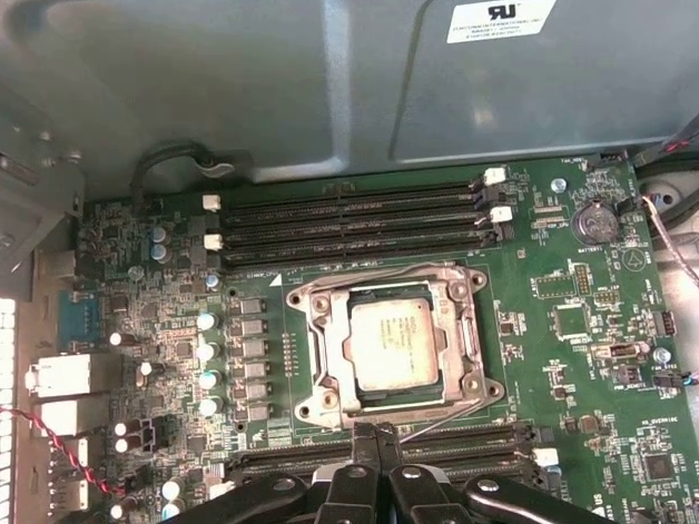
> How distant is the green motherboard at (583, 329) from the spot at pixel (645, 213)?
Around 7.5 cm
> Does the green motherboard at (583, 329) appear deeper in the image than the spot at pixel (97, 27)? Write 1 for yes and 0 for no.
1
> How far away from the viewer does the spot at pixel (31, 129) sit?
Around 16.2 cm
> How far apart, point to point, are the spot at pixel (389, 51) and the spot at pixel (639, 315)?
Around 18.5 cm
